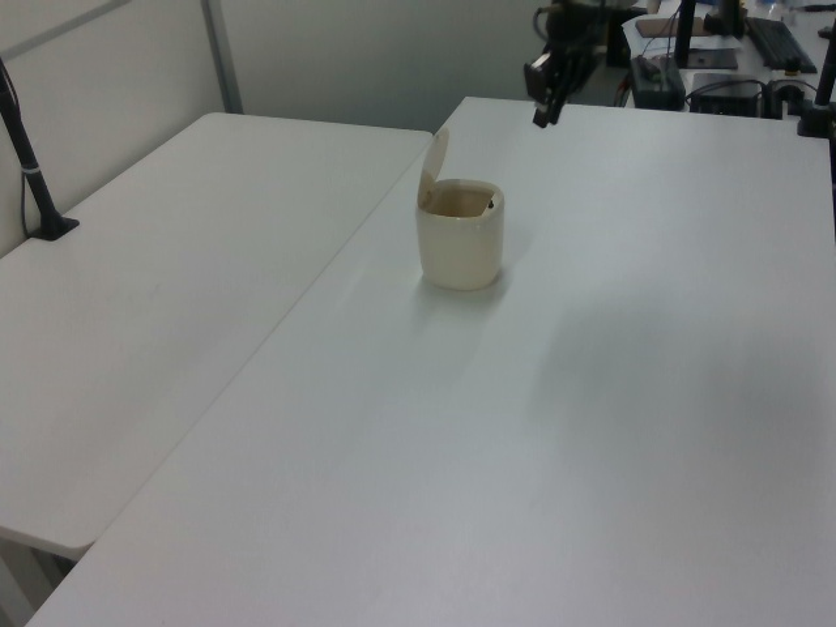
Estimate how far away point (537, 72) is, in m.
1.006
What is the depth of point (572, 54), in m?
1.027
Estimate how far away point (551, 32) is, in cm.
99.9
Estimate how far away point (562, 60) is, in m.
1.020
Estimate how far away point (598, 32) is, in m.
0.988
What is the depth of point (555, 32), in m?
0.993
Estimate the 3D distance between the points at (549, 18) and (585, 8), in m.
0.046
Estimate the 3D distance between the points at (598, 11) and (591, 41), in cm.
3.6
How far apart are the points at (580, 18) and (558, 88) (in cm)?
9.8
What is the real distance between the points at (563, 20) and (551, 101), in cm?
11.2
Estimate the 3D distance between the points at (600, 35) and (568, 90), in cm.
9.3
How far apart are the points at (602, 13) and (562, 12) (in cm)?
4.9
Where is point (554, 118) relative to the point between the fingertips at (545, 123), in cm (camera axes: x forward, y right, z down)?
-0.3, 1.2, -0.6
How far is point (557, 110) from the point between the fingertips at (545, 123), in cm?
2.4
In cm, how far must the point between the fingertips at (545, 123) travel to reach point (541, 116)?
3.0
